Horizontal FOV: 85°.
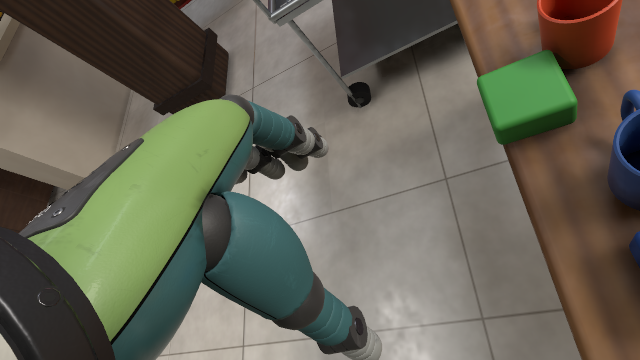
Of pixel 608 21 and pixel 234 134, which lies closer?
pixel 234 134

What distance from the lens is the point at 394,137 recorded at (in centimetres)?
152.7

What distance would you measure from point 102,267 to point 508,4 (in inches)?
25.44

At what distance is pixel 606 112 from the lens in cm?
41.5

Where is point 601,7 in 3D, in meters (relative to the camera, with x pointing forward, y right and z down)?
(0.430, 0.345, -0.212)

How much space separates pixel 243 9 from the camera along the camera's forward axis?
271.7 centimetres

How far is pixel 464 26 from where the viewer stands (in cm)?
57.2

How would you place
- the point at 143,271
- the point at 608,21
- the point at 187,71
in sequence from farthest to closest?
the point at 187,71, the point at 608,21, the point at 143,271

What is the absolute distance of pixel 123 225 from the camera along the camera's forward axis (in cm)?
7.6

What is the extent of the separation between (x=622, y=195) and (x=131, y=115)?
3430 mm

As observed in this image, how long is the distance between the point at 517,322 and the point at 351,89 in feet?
3.655

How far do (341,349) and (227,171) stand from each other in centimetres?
8.8

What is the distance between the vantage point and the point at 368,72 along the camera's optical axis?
5.758ft

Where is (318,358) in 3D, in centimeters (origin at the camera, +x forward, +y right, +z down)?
(133.7, -0.6, 68.0)

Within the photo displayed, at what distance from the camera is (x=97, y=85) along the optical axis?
3.039 meters

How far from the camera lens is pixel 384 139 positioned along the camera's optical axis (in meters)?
1.551

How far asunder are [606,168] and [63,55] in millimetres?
3592

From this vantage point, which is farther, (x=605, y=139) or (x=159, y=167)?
(x=605, y=139)

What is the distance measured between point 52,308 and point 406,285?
1.306m

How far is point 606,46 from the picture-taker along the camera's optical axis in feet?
1.381

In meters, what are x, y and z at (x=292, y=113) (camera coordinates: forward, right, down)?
(1.949, -0.153, -0.369)

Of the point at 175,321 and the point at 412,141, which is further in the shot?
the point at 412,141

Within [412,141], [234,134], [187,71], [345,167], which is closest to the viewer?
[234,134]
